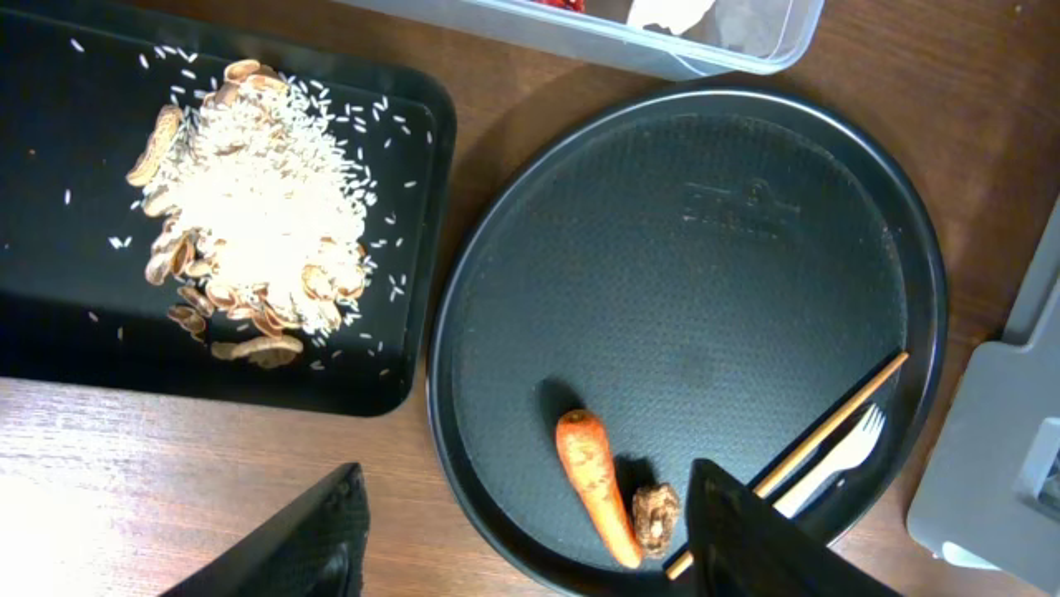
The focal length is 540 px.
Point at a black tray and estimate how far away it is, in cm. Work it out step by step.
Position in the image: (698, 274)
Edge pixels: (433, 427), (937, 248)
Span in the image = sqrt((937 - 433)^2 + (427 - 248)^2) = 535 px
Real span ≈ 35.5 cm
Distance = focal length * real span / span in the image = 540 * 35.5 / 535 = 35.8 cm
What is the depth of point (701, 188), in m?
0.342
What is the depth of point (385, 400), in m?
0.315
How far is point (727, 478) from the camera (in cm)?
8.4
